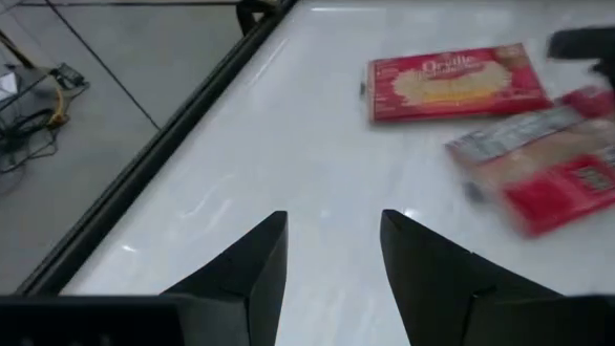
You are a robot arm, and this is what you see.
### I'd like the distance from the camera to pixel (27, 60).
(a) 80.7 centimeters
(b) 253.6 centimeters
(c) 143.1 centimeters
(b)

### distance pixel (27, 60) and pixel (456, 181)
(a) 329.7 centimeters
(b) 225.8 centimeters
(a)

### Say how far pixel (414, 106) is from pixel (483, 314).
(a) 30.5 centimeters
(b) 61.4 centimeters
(a)

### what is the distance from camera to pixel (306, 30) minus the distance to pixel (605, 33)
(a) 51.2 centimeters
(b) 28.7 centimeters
(b)

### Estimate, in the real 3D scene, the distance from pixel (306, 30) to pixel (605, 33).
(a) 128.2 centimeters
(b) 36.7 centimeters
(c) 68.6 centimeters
(b)

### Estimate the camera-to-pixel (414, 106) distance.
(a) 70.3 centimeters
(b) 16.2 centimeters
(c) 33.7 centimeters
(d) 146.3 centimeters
(c)

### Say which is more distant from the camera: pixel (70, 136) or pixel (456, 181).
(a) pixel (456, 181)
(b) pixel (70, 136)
(b)

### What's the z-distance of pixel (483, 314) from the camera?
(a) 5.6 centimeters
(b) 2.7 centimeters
(a)

